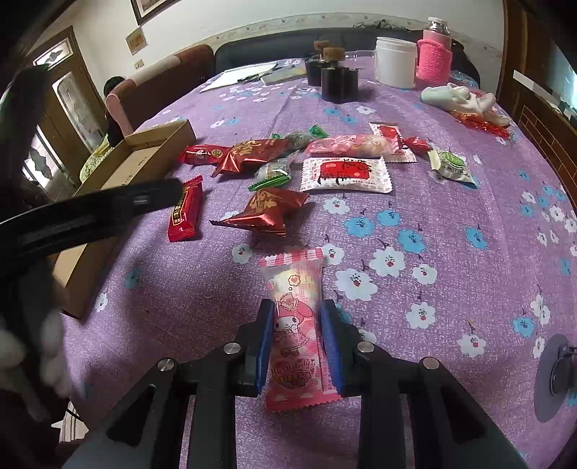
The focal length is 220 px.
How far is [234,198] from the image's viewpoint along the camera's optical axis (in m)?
0.197

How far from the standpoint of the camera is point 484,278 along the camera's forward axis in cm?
12.0

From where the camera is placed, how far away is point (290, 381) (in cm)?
10.2

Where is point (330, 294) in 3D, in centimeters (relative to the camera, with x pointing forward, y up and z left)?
(13.6, -2.9, -2.3)

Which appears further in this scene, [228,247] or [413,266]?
[228,247]

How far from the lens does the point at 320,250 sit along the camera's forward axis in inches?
6.00

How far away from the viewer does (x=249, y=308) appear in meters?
0.139

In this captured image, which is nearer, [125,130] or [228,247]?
[228,247]

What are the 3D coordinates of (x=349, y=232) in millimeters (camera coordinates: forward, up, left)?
(159, 12, -40)

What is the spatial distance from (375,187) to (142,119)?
60.13 inches

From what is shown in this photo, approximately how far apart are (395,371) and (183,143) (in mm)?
327

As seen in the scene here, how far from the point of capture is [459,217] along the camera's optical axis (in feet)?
0.493

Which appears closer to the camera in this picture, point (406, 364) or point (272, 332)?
point (406, 364)

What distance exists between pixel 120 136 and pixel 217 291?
6.111 feet

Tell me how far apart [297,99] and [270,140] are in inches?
6.24

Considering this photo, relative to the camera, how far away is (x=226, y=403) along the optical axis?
52 millimetres

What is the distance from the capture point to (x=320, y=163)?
0.612 ft
